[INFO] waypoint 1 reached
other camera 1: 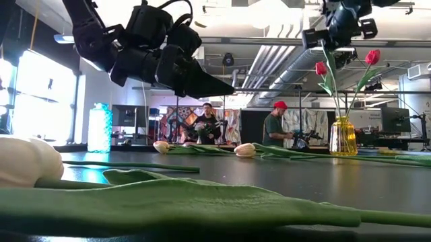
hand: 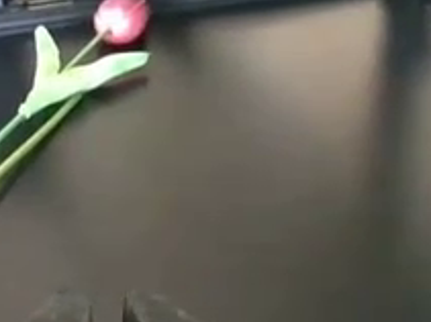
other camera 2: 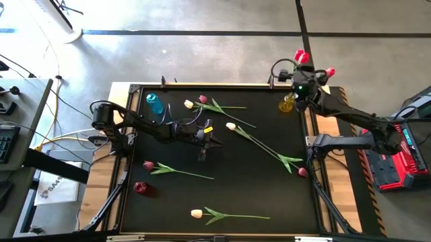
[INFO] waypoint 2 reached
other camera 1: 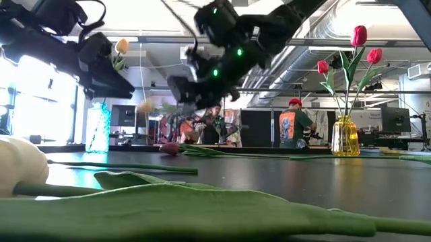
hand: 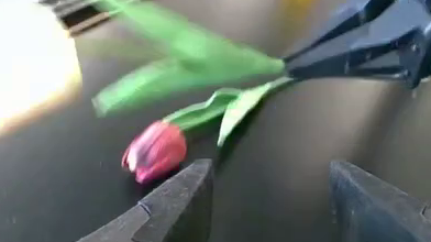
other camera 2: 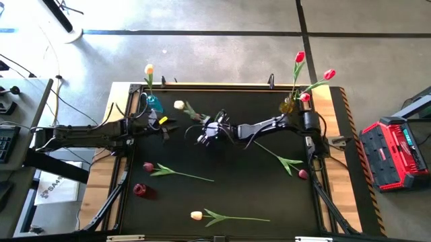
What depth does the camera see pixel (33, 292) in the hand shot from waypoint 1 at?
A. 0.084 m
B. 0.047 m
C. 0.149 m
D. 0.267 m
D
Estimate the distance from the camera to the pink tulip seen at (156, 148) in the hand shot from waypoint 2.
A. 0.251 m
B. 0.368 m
A
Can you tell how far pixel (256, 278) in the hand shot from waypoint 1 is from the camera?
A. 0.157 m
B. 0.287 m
B
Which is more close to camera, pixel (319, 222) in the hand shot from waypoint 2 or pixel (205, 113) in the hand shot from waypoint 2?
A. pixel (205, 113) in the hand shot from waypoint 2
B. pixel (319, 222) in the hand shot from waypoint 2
B
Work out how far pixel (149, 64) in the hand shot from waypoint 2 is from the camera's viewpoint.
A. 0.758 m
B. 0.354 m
B
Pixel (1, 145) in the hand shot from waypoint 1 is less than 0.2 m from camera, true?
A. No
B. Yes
A
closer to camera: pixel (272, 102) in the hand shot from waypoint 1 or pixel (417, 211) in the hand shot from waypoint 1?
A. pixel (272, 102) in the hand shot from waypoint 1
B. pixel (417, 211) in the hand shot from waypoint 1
B
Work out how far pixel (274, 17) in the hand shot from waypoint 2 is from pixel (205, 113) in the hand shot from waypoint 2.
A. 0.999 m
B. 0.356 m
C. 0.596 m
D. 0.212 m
D
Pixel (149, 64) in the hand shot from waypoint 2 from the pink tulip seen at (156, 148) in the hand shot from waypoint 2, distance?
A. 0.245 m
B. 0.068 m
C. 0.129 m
C
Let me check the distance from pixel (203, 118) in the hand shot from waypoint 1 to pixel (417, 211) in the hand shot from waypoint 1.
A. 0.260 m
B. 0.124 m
B
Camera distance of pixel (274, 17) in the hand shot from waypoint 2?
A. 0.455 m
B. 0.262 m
A
